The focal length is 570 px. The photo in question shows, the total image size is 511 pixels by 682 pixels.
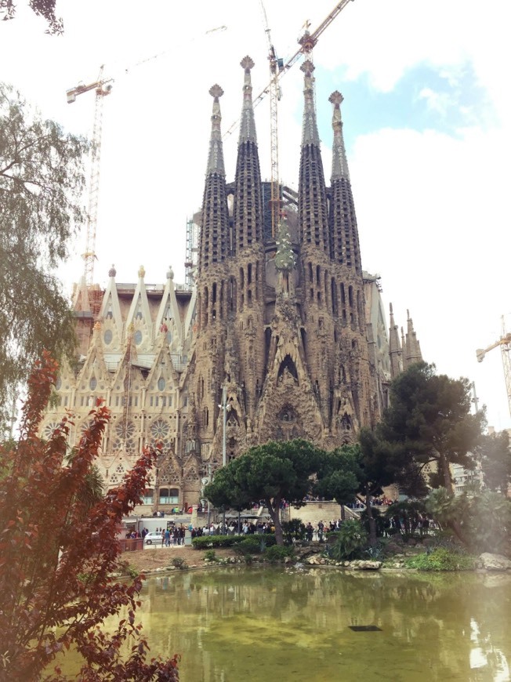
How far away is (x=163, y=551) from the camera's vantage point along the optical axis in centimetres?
2898

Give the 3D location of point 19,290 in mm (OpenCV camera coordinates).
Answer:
(-4284, -920, 10289)

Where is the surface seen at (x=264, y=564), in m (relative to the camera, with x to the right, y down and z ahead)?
(0.44, 11.01, 27.83)

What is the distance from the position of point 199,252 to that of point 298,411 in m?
21.8

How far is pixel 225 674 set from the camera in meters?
10.7

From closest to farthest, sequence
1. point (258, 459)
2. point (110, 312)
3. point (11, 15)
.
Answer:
1. point (11, 15)
2. point (258, 459)
3. point (110, 312)

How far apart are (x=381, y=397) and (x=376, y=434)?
1259 inches

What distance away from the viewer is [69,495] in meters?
6.05

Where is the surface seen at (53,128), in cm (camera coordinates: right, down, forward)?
(-397, -417, 1112)

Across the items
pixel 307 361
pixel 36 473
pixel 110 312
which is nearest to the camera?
pixel 36 473

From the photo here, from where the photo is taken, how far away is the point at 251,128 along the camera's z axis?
223 ft

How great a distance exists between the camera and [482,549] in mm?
26016

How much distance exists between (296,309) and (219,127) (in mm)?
25522

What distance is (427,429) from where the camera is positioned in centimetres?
3303

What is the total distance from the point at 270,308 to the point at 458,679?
5476 centimetres

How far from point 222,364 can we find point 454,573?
3678 cm

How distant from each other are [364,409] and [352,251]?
60.9 feet

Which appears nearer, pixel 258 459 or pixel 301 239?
pixel 258 459

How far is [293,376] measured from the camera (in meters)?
57.2

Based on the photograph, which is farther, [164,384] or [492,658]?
[164,384]

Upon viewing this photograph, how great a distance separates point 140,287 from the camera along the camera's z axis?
243ft

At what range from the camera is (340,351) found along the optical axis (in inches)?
2335
